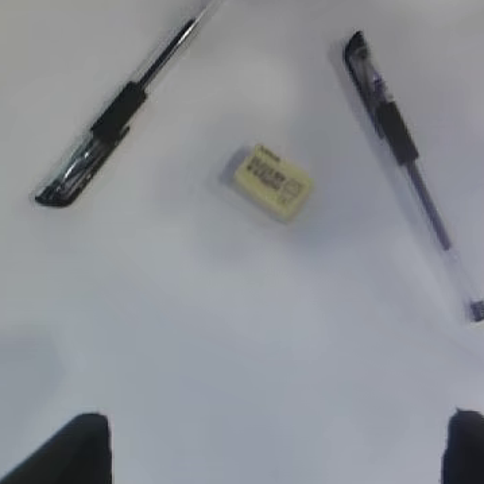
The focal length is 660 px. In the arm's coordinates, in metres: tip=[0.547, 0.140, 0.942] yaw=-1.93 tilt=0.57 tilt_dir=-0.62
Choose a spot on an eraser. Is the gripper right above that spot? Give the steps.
Eraser: pixel (270, 182)
Where the gripper would land: (207, 429)
Offset right in the picture ≈ 0.023 m
Offset up in the picture ≈ 0.108 m
Picture right, in the arm's axes = (cos(yaw), sin(yaw)) = (cos(-1.93), sin(-1.93)) = (-0.352, -0.936)
Picture up, in the arm's axes = (-sin(yaw), cos(yaw)) = (0.936, -0.352)
Move = offset right × picture right + offset up × picture up = 0.023 × (-0.352, -0.936) + 0.108 × (0.936, -0.352) = (0.093, -0.060) m
Goal = tip + move = (0.547, 0.140) + (0.093, -0.060) = (0.640, 0.080) m
Distance to move = √(0.093² + (-0.060)²) = 0.111 m
Lined up (within 0.02 m)? 0.111 ≥ 0.02, so no
